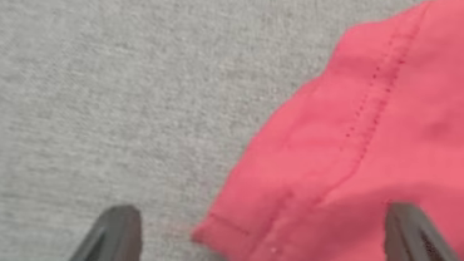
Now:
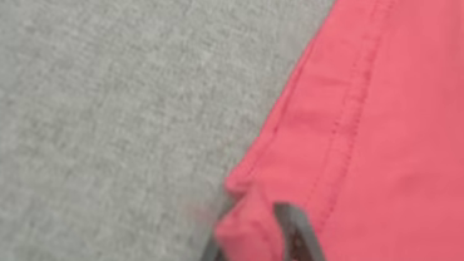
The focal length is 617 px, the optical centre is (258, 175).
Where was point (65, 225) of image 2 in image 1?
[45, 49]
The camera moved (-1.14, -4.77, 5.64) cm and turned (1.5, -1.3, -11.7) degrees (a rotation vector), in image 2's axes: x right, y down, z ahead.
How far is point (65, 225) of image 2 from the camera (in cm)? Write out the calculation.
Same point in image 1: (45, 49)
Lens distortion: small
Without the rotation = (45, 49) rotated by (-1.5, 1.3, 11.7) degrees = (89, 28)
Disparity in y = 28 - 225 = -197 px
Pixels from centre = 28 - 175 = -147 px
Depth = (focal length * move down - pixels from centre * move ahead) / disparity = (617 * (-4.77) - (-147) * 5.64) / (-197) = (-2943.09 - (-829.08)) / (-197) = -2114.01 / (-197) = 10.7 cm
